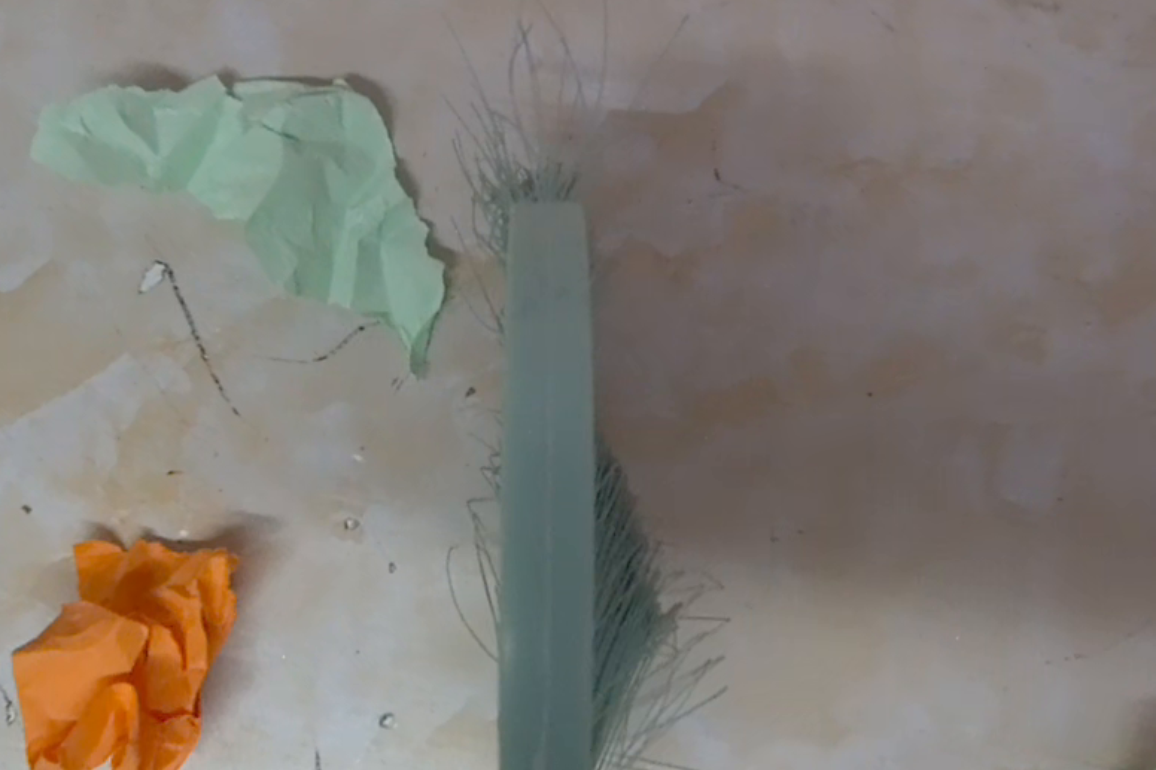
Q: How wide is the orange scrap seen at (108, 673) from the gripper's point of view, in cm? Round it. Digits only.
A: 3
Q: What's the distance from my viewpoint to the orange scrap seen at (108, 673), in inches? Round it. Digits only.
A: 8
